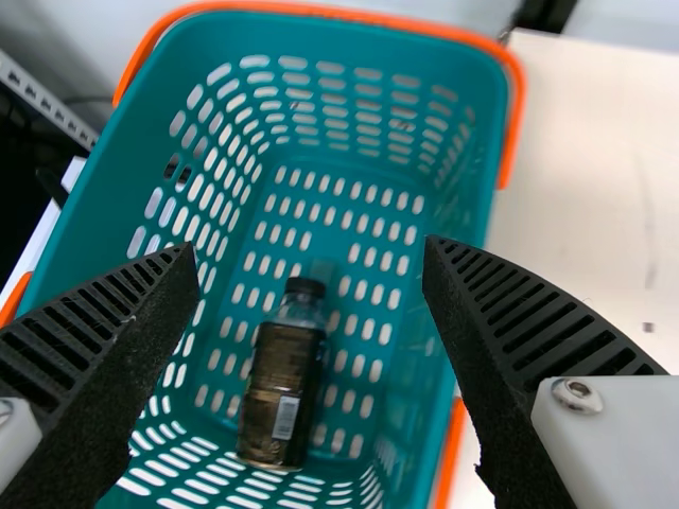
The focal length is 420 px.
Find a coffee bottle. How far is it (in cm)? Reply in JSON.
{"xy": [280, 392], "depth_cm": 35.5}
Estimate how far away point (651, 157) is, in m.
0.309
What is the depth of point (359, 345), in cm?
43.1
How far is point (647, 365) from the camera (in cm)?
7.9
